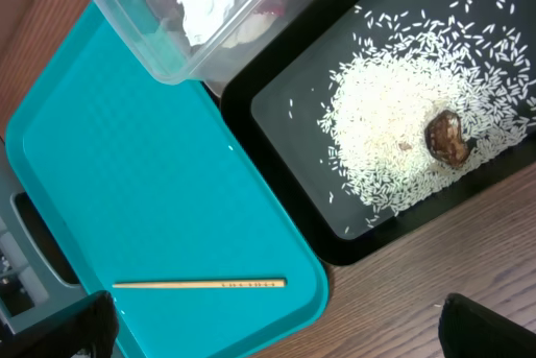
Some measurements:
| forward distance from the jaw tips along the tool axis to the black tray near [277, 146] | 24.0 centimetres |
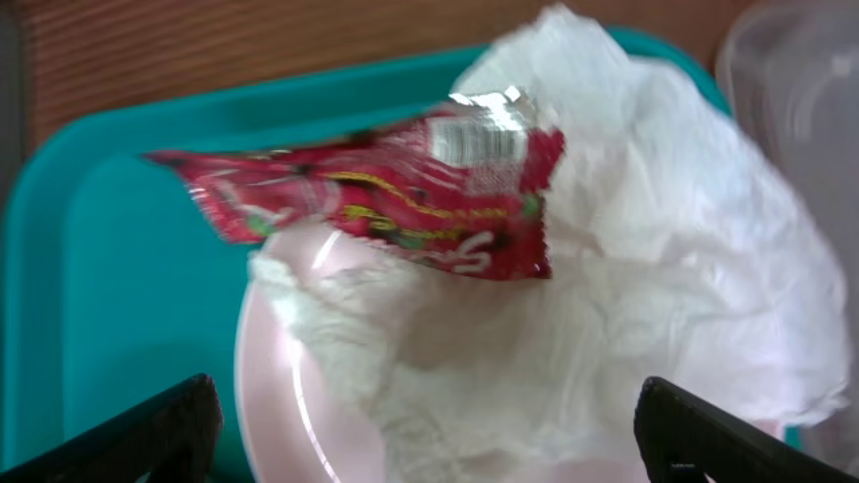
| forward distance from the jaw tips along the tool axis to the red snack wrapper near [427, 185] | 5.8 centimetres |
